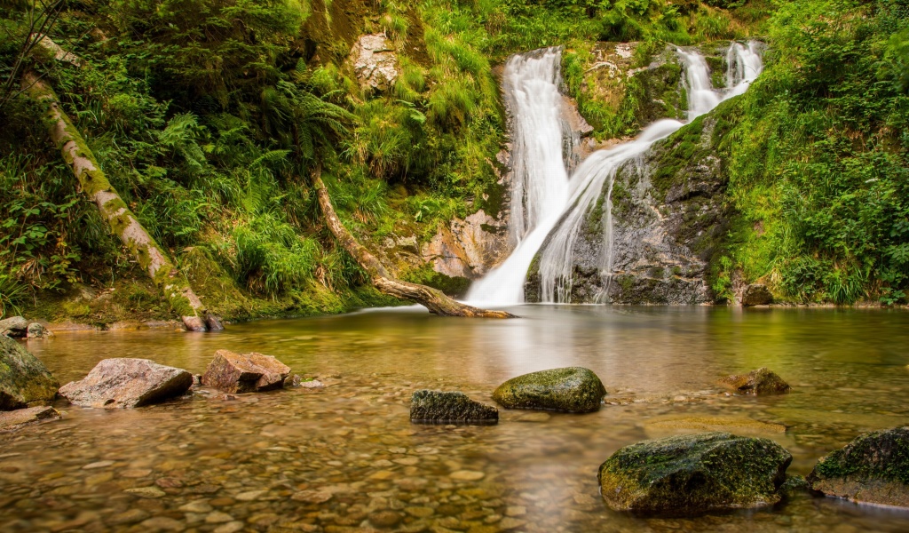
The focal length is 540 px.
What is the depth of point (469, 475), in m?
1.95
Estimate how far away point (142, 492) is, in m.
1.78
